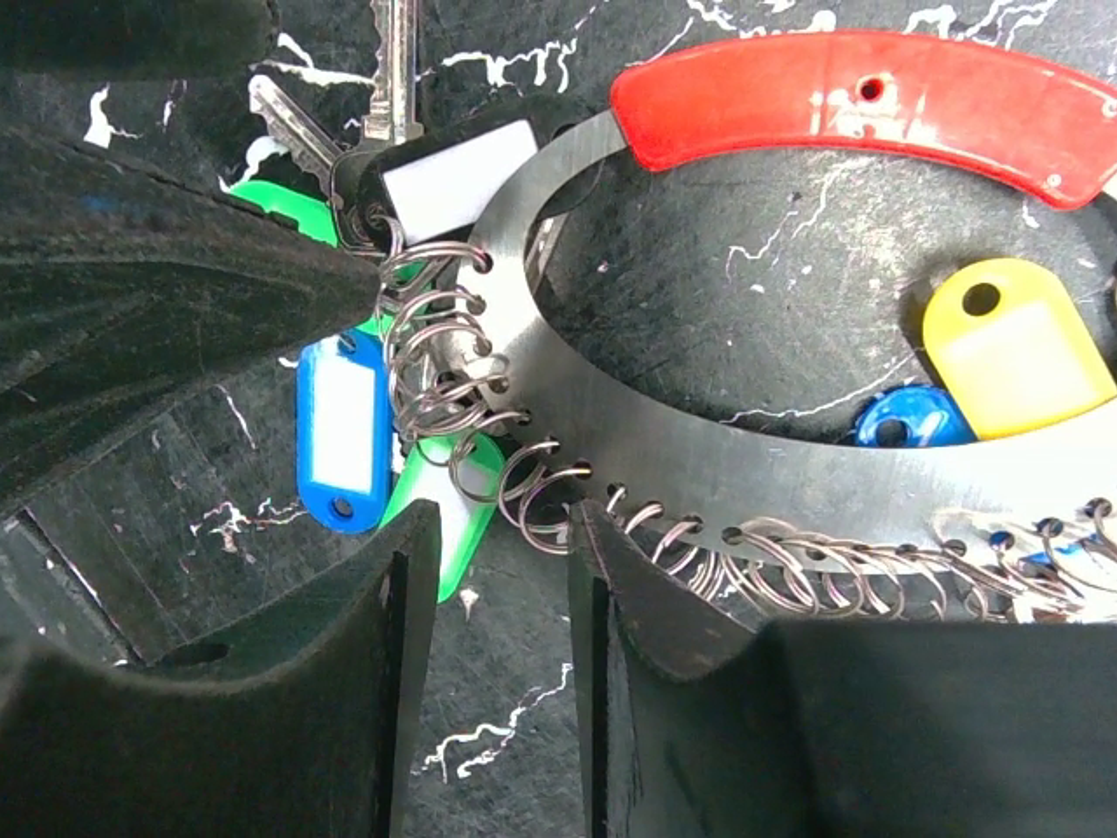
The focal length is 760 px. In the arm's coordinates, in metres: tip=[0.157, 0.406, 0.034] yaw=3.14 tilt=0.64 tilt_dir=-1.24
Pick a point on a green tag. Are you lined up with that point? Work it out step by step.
Green tag: at (489, 458)
Going straight down, the gripper lands at: (511, 499)
Error right in the image ≈ -0.005 m
Error up in the image ≈ 0.009 m
Image right, in the arm's axes = (cos(yaw), sin(yaw)) = (cos(3.14), sin(3.14)) = (-1.000, 0.002)
Image up, in the arm's axes = (-sin(yaw), cos(yaw)) = (-0.002, -1.000)
Move = error right × image right + error up × image up = -0.005 × (-1.000, 0.002) + 0.009 × (-0.002, -1.000) = (0.005, -0.009) m
Target = tip + move = (0.157, 0.406) + (0.005, -0.009) = (0.162, 0.397) m
Distance to move = √(0.005² + (-0.009)²) = 0.010 m
Lined up (within 0.02 m)? 0.010 < 0.02, so yes
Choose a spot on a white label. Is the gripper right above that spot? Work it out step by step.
White label: at (442, 187)
Going straight down, the gripper lands at: (511, 499)
Error right in the image ≈ -0.013 m
Error up in the image ≈ 0.062 m
Image right, in the arm's axes = (cos(yaw), sin(yaw)) = (cos(3.14), sin(3.14)) = (-1.000, 0.002)
Image up, in the arm's axes = (-sin(yaw), cos(yaw)) = (-0.002, -1.000)
Move = error right × image right + error up × image up = -0.013 × (-1.000, 0.002) + 0.062 × (-0.002, -1.000) = (0.013, -0.062) m
Target = tip + move = (0.157, 0.406) + (0.013, -0.062) = (0.170, 0.344) m
Distance to move = √(0.013² + (-0.062)²) = 0.063 m
Lined up (within 0.02 m)? 0.063 ≥ 0.02, so no
